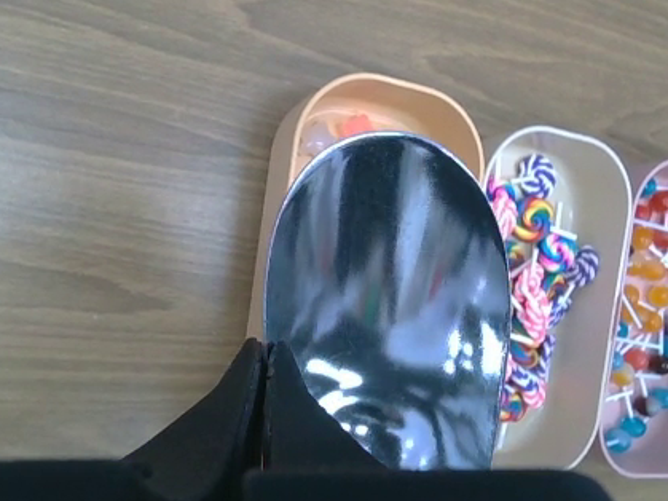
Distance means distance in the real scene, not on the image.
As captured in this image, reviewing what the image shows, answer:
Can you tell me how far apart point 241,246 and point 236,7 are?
11.8 cm

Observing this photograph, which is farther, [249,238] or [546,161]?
[546,161]

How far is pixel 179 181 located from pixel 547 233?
0.21 metres

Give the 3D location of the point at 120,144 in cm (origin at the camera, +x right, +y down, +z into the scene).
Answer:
(-10.1, -5.0, 28.9)

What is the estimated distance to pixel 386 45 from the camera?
34.4 cm

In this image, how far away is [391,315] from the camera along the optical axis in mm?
172

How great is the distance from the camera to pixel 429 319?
0.17 metres

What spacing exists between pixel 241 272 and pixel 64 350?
93 millimetres

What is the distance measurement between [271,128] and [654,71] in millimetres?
267

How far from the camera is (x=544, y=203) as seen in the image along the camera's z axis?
1.218 ft

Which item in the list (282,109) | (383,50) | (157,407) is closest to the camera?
(157,407)

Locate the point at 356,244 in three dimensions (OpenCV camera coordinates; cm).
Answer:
(0.6, -0.1, 17.0)

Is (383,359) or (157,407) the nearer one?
(383,359)

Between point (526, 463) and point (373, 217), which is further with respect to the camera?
point (526, 463)

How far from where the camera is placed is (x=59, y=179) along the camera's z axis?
279mm

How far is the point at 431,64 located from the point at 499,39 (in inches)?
1.96

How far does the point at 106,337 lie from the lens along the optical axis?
29.0 centimetres

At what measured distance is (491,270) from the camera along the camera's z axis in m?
0.18

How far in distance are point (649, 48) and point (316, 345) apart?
0.36 metres

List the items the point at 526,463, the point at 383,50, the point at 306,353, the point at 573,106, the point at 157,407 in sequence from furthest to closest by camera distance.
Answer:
the point at 573,106 → the point at 526,463 → the point at 383,50 → the point at 157,407 → the point at 306,353

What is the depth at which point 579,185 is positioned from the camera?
0.38 m

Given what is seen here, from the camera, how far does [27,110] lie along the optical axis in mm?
273

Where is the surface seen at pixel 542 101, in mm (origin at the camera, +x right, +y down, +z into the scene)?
(125, -89, 387)
